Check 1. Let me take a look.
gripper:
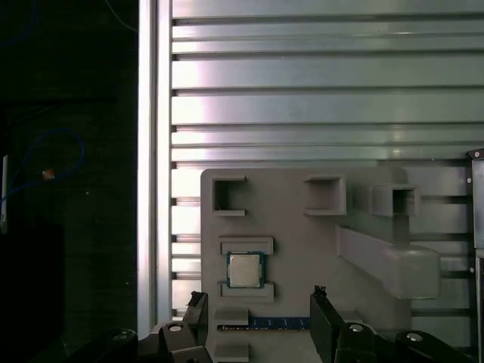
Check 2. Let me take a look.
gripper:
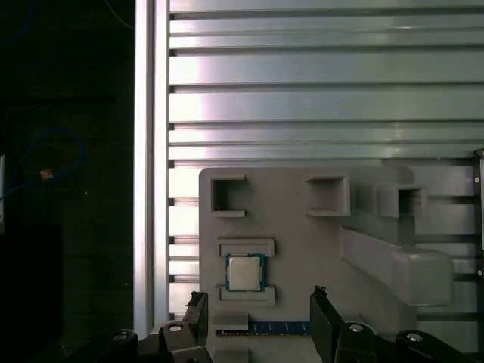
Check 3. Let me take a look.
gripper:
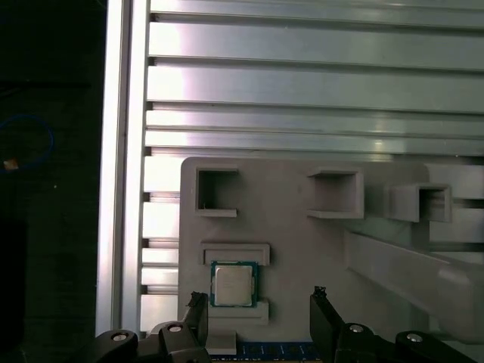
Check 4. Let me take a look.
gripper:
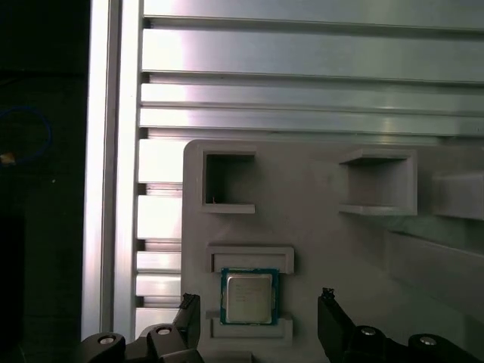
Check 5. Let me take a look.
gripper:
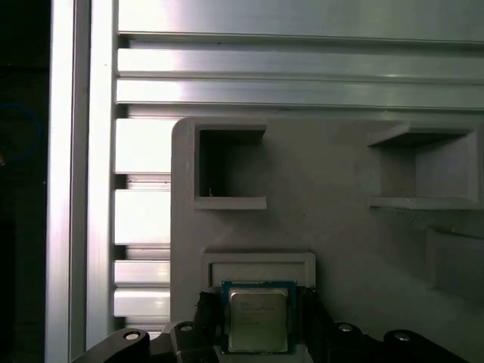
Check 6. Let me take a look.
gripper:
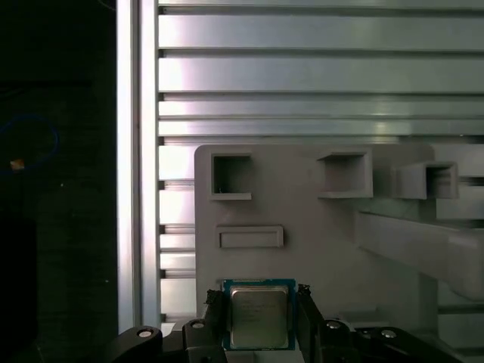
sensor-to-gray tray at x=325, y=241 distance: 26.6 cm
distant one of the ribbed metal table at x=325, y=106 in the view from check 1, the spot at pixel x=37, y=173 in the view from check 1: the spot at pixel x=37, y=173 in the view from check 1
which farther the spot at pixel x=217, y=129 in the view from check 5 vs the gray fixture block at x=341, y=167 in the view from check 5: the gray fixture block at x=341, y=167 in the view from check 5
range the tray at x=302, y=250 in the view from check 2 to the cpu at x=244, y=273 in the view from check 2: 6.4 cm
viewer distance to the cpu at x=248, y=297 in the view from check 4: 19.2 cm
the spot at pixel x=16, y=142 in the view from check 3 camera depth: 108.8 cm
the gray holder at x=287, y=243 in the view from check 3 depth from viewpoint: 25.5 cm
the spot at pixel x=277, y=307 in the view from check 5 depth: 14.8 cm
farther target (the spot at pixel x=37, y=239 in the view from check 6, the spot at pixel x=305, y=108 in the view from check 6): the spot at pixel x=37, y=239 in the view from check 6
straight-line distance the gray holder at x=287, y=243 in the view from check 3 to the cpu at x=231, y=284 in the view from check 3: 5.8 cm
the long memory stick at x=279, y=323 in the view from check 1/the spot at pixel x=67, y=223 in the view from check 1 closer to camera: the long memory stick at x=279, y=323 in the view from check 1
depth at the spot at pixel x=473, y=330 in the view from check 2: 30.2 cm
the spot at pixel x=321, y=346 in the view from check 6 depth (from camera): 9.5 cm
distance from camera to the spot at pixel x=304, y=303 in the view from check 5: 14.7 cm
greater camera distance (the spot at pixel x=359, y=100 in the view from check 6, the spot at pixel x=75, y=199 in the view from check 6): the spot at pixel x=75, y=199 in the view from check 6
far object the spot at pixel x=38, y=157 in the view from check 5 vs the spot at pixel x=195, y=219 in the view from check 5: the spot at pixel x=38, y=157 in the view from check 5
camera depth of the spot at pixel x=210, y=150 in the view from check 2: 31.6 cm
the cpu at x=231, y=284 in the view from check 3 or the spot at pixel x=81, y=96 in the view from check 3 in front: the cpu at x=231, y=284 in the view from check 3
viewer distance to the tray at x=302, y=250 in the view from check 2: 30.3 cm
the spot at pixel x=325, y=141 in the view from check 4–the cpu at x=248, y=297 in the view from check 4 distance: 12.1 cm
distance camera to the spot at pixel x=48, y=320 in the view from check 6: 108.9 cm
